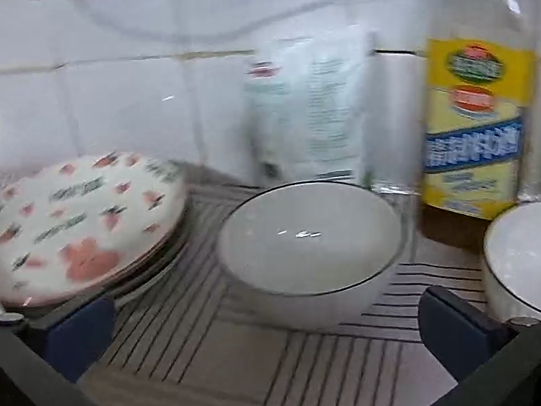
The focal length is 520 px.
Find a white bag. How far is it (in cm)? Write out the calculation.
Position in the image: (305, 86)
Edges: (248, 105), (366, 105)
Size in pixels = 366 - 248 = 118 px
True size: about 9.1 cm
Depth = focal length * true size / size in pixels = 520 * 9.1 / 118 = 40.1 cm
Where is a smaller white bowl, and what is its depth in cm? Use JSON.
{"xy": [308, 252], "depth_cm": 35.7}
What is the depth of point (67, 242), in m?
0.40
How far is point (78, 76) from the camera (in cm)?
48.1
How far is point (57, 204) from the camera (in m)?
0.43
